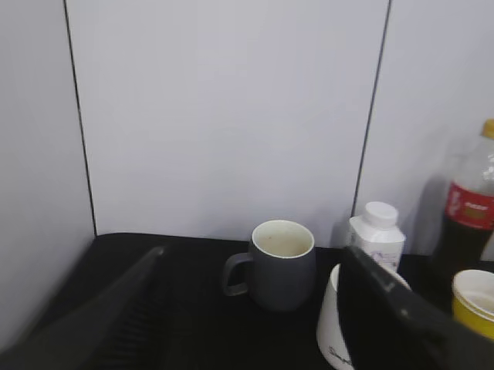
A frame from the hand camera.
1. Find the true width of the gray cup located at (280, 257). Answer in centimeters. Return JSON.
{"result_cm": 8.9}
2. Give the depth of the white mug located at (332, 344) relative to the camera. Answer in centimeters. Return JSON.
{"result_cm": 37.9}
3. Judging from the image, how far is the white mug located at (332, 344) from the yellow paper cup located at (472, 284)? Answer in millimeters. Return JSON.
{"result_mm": 172}
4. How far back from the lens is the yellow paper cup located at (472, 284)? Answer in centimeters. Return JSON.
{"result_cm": 41.6}
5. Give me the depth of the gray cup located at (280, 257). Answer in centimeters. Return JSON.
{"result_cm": 41.6}
